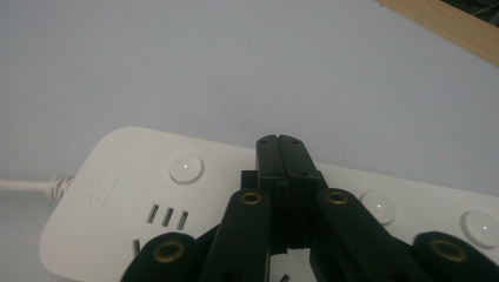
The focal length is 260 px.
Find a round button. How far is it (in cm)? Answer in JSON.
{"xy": [186, 166], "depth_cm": 11.3}
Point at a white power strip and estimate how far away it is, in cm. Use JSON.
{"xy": [135, 197], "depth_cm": 10.6}
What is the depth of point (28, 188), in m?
0.119
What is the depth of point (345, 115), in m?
0.171
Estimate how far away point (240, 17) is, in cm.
22.4
